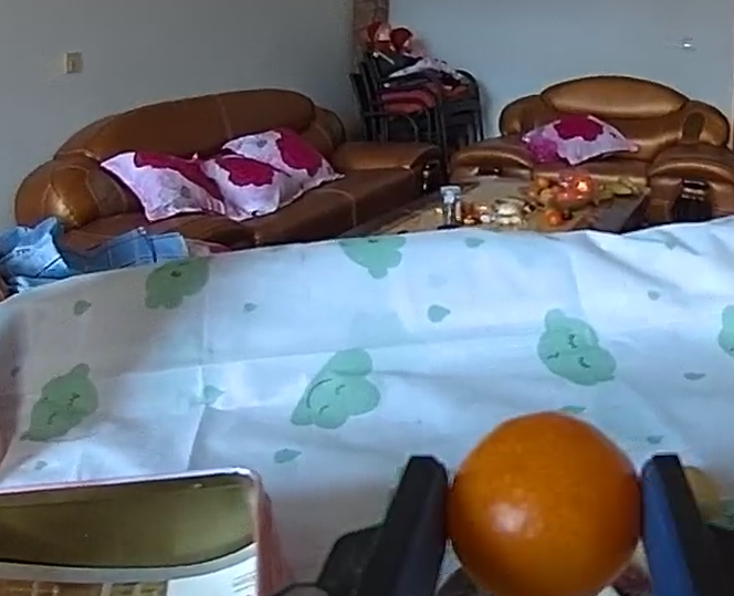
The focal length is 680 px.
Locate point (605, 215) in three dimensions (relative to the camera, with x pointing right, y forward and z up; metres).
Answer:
(0.774, 2.107, 0.276)

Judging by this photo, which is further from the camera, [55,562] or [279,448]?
[279,448]

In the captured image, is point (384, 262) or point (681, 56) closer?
point (384, 262)

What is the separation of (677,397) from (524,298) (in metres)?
0.122

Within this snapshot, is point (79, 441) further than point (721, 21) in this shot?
No

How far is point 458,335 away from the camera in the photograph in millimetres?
413

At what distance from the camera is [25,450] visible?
35.0 centimetres

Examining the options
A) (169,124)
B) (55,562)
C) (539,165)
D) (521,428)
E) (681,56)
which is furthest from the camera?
(681,56)

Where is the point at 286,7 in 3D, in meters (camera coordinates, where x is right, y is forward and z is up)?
(-0.570, 3.894, 1.760)

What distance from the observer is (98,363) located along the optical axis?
40.3cm

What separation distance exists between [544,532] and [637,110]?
391.2cm

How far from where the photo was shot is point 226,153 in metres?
2.972

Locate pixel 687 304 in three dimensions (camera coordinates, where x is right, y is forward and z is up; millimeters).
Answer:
(209, 409, -4)

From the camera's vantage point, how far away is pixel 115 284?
437 mm

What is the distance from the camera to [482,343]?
0.411m

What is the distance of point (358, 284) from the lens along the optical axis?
0.431 meters

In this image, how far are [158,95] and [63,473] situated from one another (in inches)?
122.88

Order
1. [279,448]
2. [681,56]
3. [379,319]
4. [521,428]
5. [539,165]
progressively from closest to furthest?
1. [521,428]
2. [279,448]
3. [379,319]
4. [539,165]
5. [681,56]

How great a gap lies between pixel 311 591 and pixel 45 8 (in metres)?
3.039

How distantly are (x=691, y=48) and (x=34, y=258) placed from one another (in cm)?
388.8

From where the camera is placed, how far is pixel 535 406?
0.351 metres

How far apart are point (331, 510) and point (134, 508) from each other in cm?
8.7

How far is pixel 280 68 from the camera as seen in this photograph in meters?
3.913
